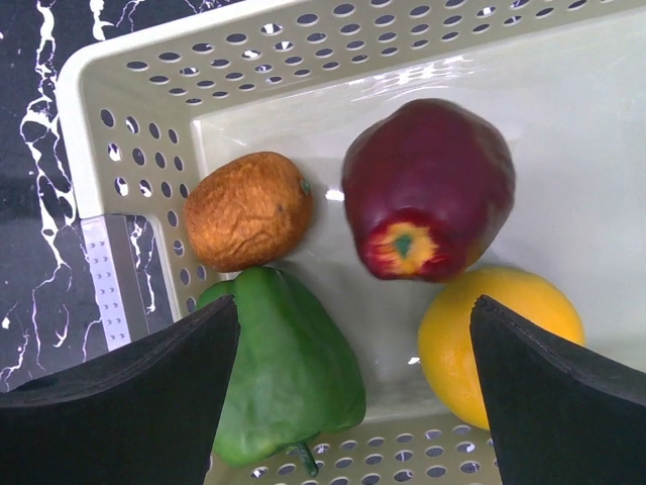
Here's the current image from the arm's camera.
The spot at (518, 451) lies at roughly 100 mm from the camera.
The distance between the lens and the spot at (451, 287) is 207 mm.
A straight line from the spot at (393, 155) to the spot at (518, 451) would be 99 mm long.
Of the spot at (31, 386) and the spot at (410, 194), the lower depth value goes to the spot at (31, 386).
